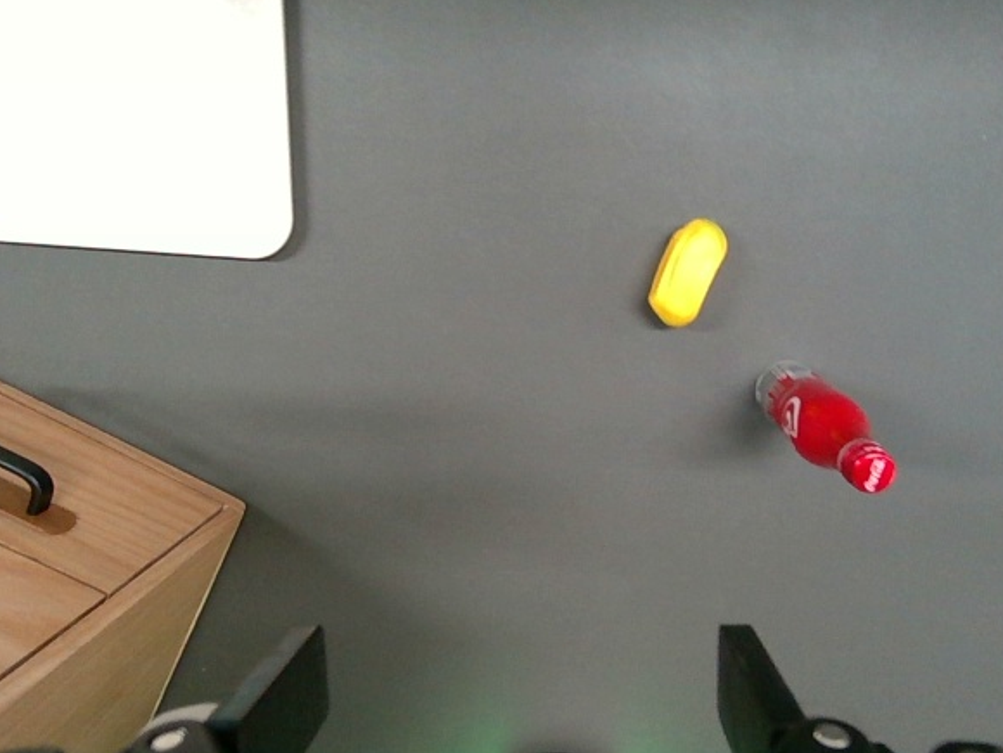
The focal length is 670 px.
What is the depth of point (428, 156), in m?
0.51
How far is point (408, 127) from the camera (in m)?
0.51
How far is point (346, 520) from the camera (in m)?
0.60
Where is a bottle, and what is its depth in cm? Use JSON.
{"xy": [827, 426], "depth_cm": 42.8}
